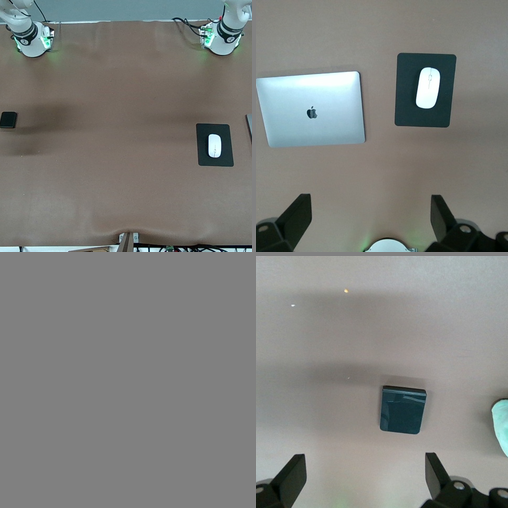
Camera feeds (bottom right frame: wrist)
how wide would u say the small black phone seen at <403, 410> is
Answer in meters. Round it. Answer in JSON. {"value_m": 0.07}
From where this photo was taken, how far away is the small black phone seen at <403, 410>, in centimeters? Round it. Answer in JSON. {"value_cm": 34}
